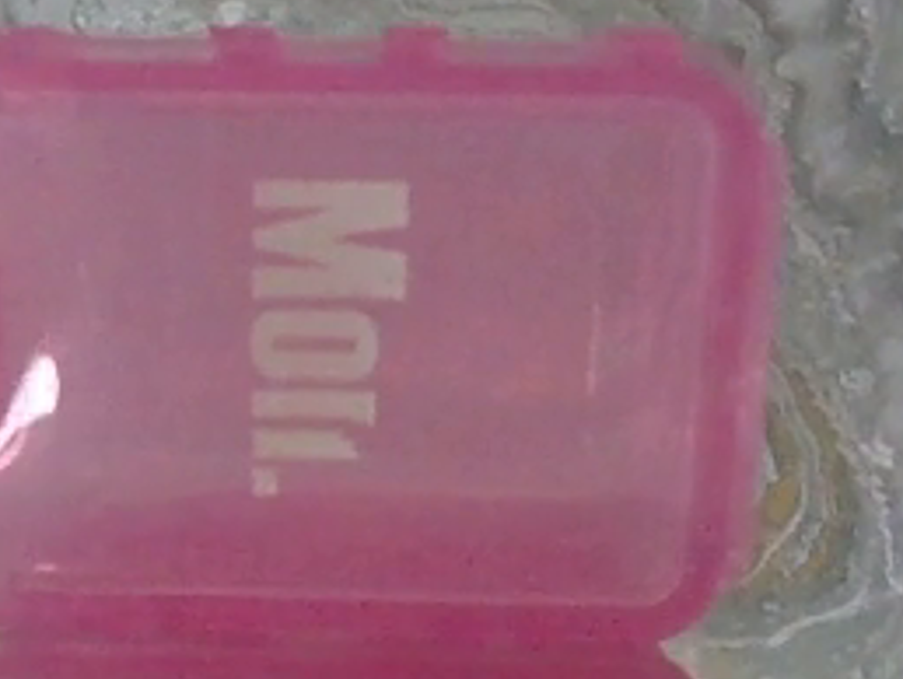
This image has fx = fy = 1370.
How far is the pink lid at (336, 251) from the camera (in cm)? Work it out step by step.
True size ≈ 2.9 cm
Opposite edges: (336, 43), (336, 635)
Size in pixels = 635 − 43 = 592 px
Depth = focal length × true size / size in pixels = 1370 × 2.9 / 592 = 6.7 cm
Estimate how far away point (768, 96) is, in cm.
29.1
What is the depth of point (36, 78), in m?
0.06
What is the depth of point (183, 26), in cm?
40.1
